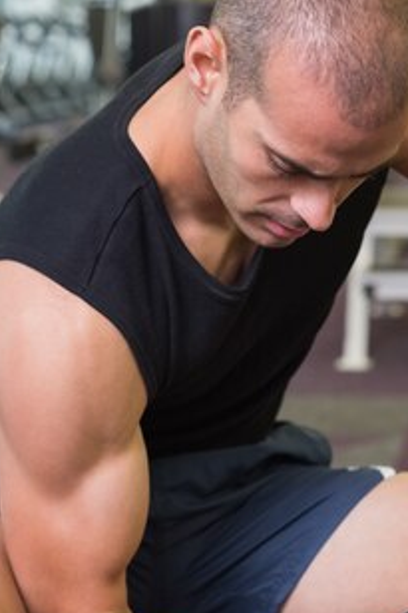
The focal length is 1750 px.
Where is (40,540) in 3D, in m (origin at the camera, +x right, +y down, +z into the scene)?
(-0.13, 0.18, 1.35)

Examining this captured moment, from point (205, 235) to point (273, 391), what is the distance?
0.74 ft

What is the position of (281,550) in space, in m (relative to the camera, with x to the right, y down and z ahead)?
(0.07, 0.21, 1.53)

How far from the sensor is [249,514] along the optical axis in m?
1.58

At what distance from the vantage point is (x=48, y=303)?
135 centimetres

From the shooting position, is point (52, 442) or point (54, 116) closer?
point (52, 442)

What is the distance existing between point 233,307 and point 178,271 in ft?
0.20

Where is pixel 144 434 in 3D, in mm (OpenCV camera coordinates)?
(-53, 114, 1560)

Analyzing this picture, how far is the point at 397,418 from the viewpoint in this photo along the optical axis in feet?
13.0

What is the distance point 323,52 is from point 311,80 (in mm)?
21

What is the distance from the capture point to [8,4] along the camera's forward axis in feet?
38.8

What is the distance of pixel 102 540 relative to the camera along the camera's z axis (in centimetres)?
135

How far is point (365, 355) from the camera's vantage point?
4712 mm

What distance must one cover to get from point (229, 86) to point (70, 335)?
0.22 meters

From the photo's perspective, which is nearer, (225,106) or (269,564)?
(225,106)

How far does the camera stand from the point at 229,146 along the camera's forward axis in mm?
1300

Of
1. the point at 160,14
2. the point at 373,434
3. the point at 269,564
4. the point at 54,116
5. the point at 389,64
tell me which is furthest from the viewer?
the point at 54,116

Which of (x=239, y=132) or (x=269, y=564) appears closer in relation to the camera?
(x=239, y=132)

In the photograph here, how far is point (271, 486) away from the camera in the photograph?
1604 mm

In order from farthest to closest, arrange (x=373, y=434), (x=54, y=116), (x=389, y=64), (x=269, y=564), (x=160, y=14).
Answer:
(x=54, y=116) > (x=160, y=14) > (x=373, y=434) > (x=269, y=564) > (x=389, y=64)

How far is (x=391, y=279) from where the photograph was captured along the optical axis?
4.58 metres

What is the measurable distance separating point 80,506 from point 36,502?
0.03m

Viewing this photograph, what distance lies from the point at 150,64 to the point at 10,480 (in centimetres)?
40
